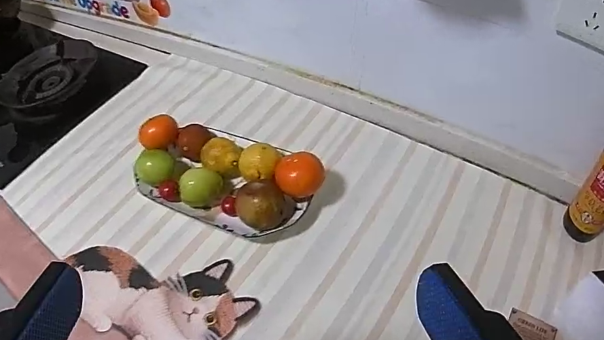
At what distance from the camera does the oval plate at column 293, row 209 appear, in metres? About 0.554 metres
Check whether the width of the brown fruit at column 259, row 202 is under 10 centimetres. Yes
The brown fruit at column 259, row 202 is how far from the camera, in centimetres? About 51.7 centimetres
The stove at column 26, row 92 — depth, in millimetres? About 838 millimetres
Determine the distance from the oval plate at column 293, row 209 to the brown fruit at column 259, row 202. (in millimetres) About 61 millimetres
